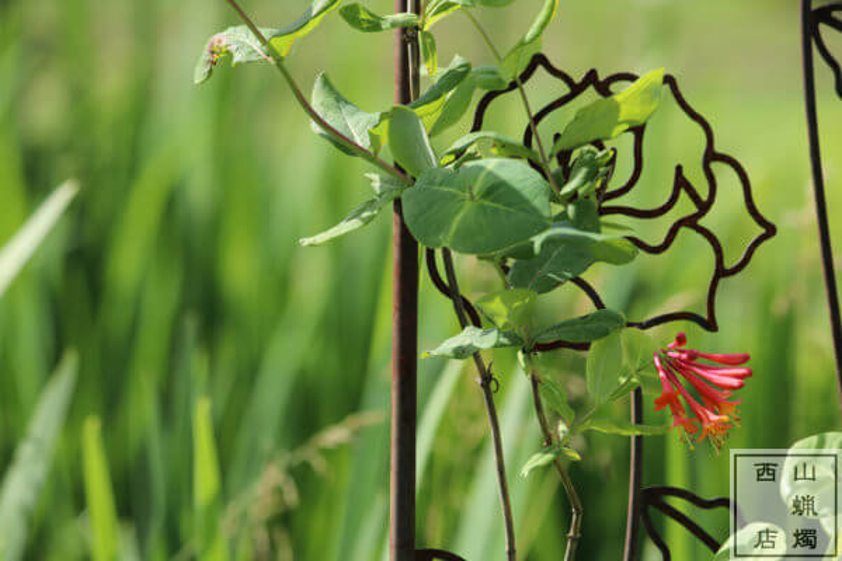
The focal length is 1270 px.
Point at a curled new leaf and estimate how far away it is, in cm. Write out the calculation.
Location: (613, 114)
Endpoints: (553, 149), (663, 83)
Apparent size = sqrt((663 - 553)**2 + (149 - 83)**2) = 128 px
Physical size ~ 5.7 cm
Distance = focal length * physical size / apparent size = 1270 * 5.7 / 128 = 56.6 cm
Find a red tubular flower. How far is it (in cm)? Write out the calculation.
Location: (702, 386)
Endpoints: (672, 341), (726, 436)
Apparent size = sqrt((726 - 672)**2 + (436 - 341)**2) = 109 px
Physical size ~ 5.0 cm
Distance = focal length * physical size / apparent size = 1270 * 5.0 / 109 = 58.3 cm
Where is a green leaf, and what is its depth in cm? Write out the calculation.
Location: (477, 206)
Endpoints: (404, 213), (549, 199)
Apparent size = sqrt((549 - 404)**2 + (213 - 199)**2) = 146 px
Physical size ~ 6.1 cm
Distance = focal length * physical size / apparent size = 1270 * 6.1 / 146 = 53.1 cm
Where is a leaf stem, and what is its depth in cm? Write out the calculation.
Location: (522, 98)
Endpoints: (466, 9), (560, 190)
Apparent size = sqrt((560 - 466)**2 + (190 - 9)**2) = 204 px
Physical size ~ 9.3 cm
Distance = focal length * physical size / apparent size = 1270 * 9.3 / 204 = 57.9 cm
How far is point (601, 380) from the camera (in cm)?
58.8
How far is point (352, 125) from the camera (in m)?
0.60
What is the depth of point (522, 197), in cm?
52.6
